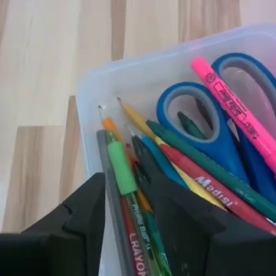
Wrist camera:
how far is the hand from the green-grip pencil @ column 118, row 172 at the finger tips
A) 10.1 centimetres
B) 4.7 centimetres
C) 6.9 centimetres
D) 3.2 centimetres
B) 4.7 centimetres
How far does the arm still need to advance before the fingertips are even with the supply box @ column 89, row 115?
A) 9.5 centimetres
B) 4.8 centimetres
C) 18.9 centimetres
A) 9.5 centimetres
Is the supply box @ column 89, row 115 to your left, gripper-wise?
A) Yes
B) No
A) Yes
